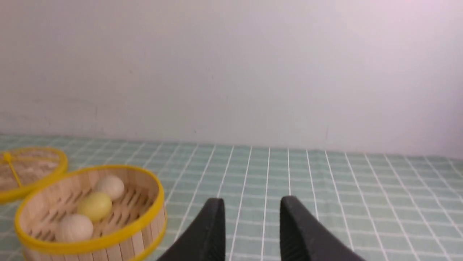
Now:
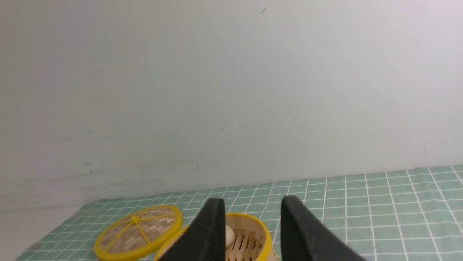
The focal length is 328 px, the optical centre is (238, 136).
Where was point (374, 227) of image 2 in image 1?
[267, 197]
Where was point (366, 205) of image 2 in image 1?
[265, 177]
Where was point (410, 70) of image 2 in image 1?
[330, 55]
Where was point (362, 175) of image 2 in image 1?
[267, 148]
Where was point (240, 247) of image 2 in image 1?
[129, 202]
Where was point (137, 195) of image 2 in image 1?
[17, 132]
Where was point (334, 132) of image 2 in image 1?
[249, 102]
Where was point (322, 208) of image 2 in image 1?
[222, 175]
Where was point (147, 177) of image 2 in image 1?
[33, 113]
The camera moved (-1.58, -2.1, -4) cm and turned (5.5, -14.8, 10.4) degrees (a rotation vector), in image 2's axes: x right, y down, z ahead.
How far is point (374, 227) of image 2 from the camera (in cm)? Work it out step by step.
In image 1: (267, 197)
Lens distortion: small
Without the rotation = (267, 197) rotated by (-5.5, 14.8, -10.4) degrees = (373, 220)
Disparity in y = 220 - 227 = -7 px, too small to triangulate
Depth by eye ≈ 63.5 cm
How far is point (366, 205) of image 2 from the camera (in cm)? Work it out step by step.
In image 1: (265, 177)
Lens distortion: small
Without the rotation = (265, 177) rotated by (-5.5, 14.8, -10.4) degrees = (366, 199)
Disparity in y = 199 - 205 = -6 px, too small to triangulate
Depth by eye ≈ 70.8 cm
